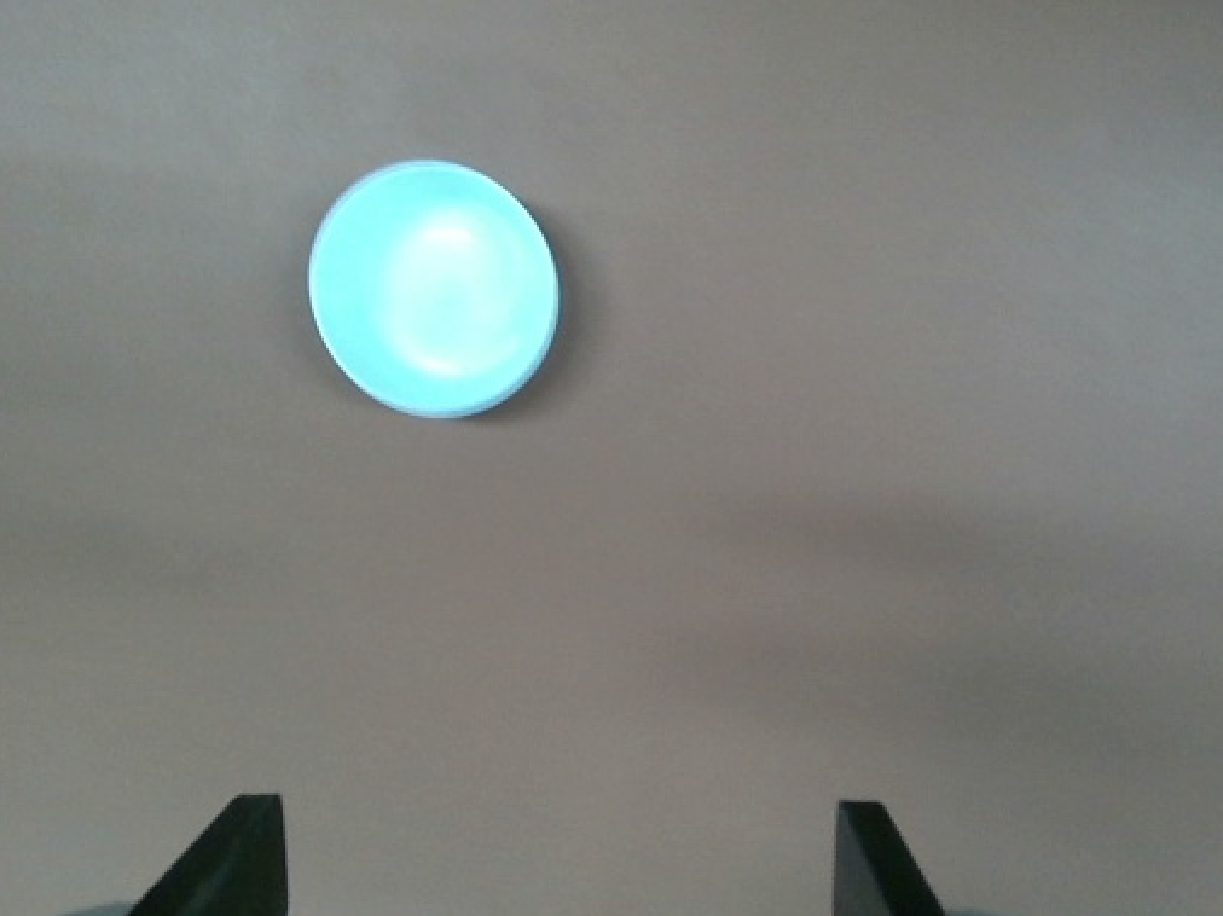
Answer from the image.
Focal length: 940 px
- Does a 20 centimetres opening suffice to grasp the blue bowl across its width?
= Yes.
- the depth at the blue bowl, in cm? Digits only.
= 49
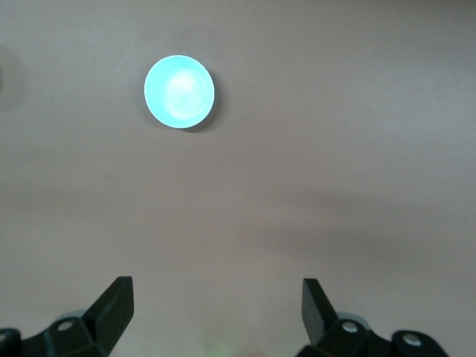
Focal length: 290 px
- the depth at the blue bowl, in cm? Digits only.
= 53
